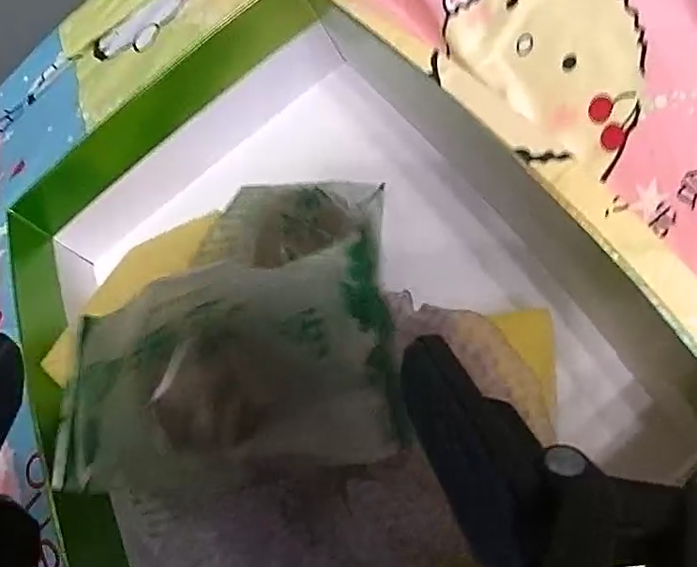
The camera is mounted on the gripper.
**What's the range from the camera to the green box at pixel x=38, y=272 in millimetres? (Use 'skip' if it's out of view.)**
That's 264 mm.

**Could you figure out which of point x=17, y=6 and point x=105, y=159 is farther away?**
Point x=17, y=6 is the farther one.

